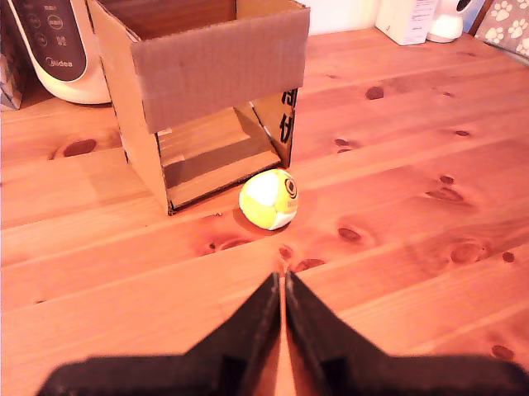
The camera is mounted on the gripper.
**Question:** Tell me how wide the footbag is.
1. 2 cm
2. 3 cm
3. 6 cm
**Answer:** 3

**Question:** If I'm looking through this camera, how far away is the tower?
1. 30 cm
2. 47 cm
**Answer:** 1

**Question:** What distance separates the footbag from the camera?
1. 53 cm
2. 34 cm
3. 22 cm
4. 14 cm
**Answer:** 2

